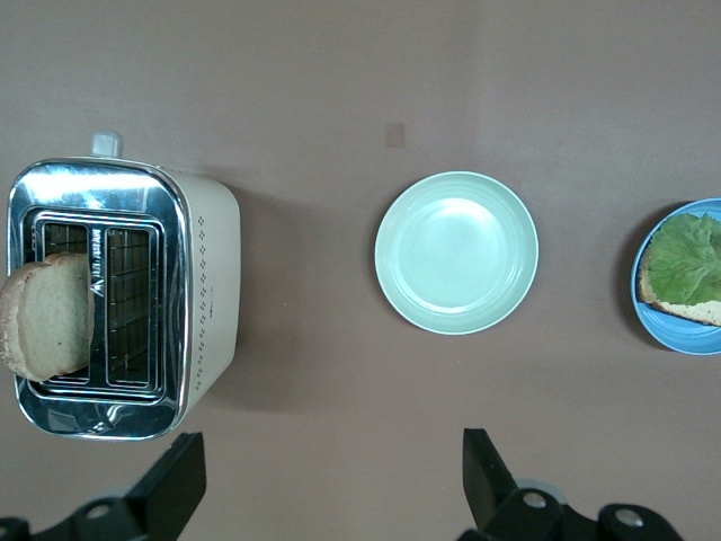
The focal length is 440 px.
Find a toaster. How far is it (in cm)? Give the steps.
Location: (156, 230)
Edges: (124, 160), (124, 438)
Span in pixels = 438 − 160 = 278 px
Physical span ≈ 24.4 cm
Depth = focal length × physical span ÷ span in pixels = 440 × 24.4 ÷ 278 = 38.6 cm
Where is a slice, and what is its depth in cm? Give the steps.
Location: (46, 298)
Edges: (46, 258), (46, 379)
Span in pixels = 379 − 258 = 121 px
Physical span ≈ 9.9 cm
Depth = focal length × physical span ÷ span in pixels = 440 × 9.9 ÷ 121 = 36.0 cm
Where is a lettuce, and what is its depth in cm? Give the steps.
Location: (684, 248)
Edges: (683, 214), (683, 303)
Span in pixels = 303 − 214 = 89 px
Physical span ≈ 10.8 cm
Depth = focal length × physical span ÷ span in pixels = 440 × 10.8 ÷ 89 = 53.4 cm
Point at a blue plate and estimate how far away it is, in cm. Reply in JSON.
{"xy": [682, 335], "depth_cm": 55.6}
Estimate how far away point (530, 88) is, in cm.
52.5
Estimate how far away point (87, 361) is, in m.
0.386
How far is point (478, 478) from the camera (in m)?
0.128
